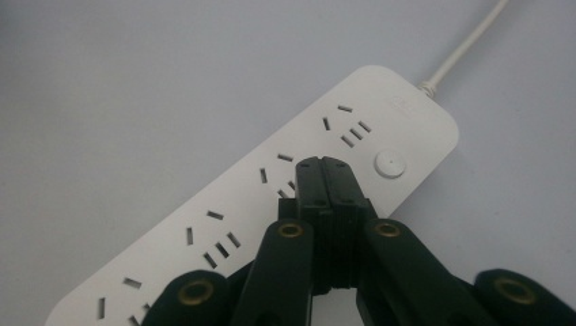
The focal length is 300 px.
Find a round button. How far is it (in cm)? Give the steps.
Pixel: (389, 162)
Endpoints: (375, 164), (405, 164)
Size in pixels = 405 − 375 = 30 px
Real size ≈ 1.4 cm
Distance = focal length × real size / size in pixels = 300 × 1.4 / 30 = 14.0 cm
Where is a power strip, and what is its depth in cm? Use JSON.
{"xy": [375, 125], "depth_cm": 14.9}
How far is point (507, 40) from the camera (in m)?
0.214
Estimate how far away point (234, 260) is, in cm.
12.3
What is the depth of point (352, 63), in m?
0.205
